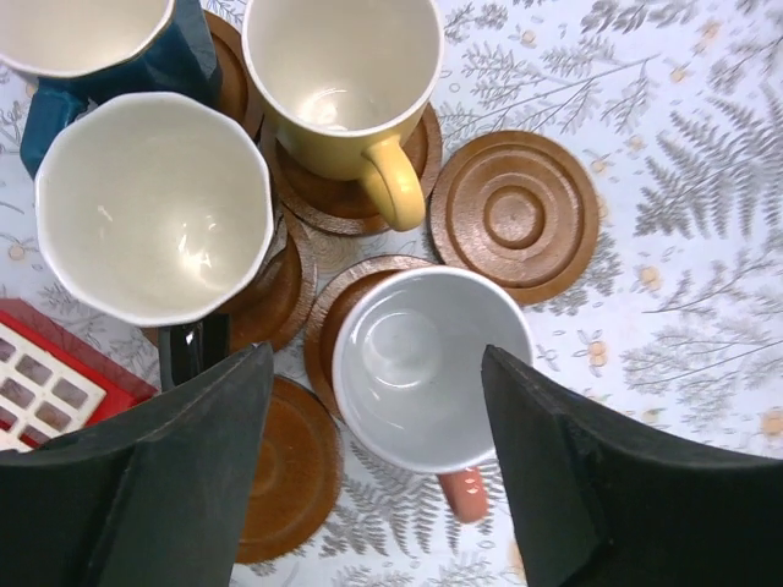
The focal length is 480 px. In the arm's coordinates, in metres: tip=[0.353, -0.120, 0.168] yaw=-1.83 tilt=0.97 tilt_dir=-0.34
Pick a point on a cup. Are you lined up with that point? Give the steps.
Cup: at (414, 336)
Spot straight below the gripper: (351, 348)
Error right in the image ≈ 0.038 m
Error up in the image ≈ 0.008 m
Image right, in the arm's axes = (cos(yaw), sin(yaw)) = (cos(-1.83), sin(-1.83)) = (-0.256, -0.967)
Image up, in the arm's axes = (-sin(yaw), cos(yaw)) = (0.967, -0.256)
Move = error right × image right + error up × image up = 0.038 × (-0.256, -0.967) + 0.008 × (0.967, -0.256) = (-0.002, -0.039) m
New position = tip + move = (0.353, -0.120) + (-0.002, -0.039) = (0.351, -0.159) m
Length of the move = √((-0.002)² + (-0.039)²) = 0.039 m
Lined up (within 0.02 m)? 0.039 ≥ 0.02, so no
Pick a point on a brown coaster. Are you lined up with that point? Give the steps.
Brown coaster: at (515, 201)
Spot straight below the gripper: (351, 348)
Error right in the image ≈ 0.102 m
Error up in the image ≈ 0.093 m
Image right, in the arm's axes = (cos(yaw), sin(yaw)) = (cos(-1.83), sin(-1.83)) = (-0.256, -0.967)
Image up, in the arm's axes = (-sin(yaw), cos(yaw)) = (0.967, -0.256)
Move = error right × image right + error up × image up = 0.102 × (-0.256, -0.967) + 0.093 × (0.967, -0.256) = (0.064, -0.122) m
New position = tip + move = (0.353, -0.120) + (0.064, -0.122) = (0.417, -0.242) m
Length of the move = √(0.064² + (-0.122)²) = 0.138 m
Lined up (within 0.02 m)? 0.138 ≥ 0.02, so no
